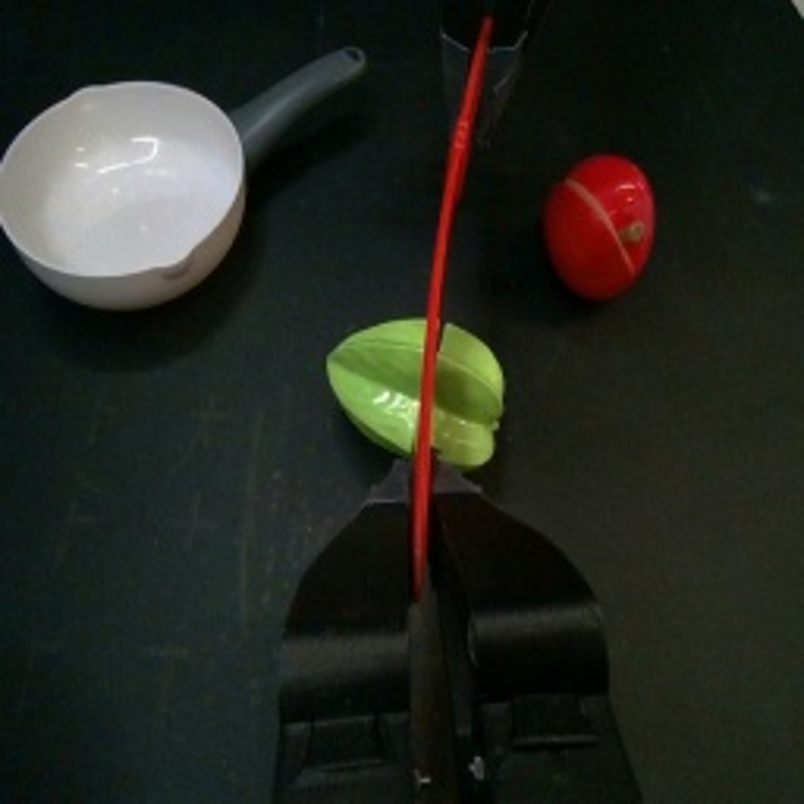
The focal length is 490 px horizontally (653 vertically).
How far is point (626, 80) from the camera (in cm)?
34.5
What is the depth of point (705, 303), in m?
0.266
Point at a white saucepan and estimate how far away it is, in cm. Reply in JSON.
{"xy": [120, 193], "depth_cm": 27.1}
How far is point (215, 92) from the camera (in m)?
0.323
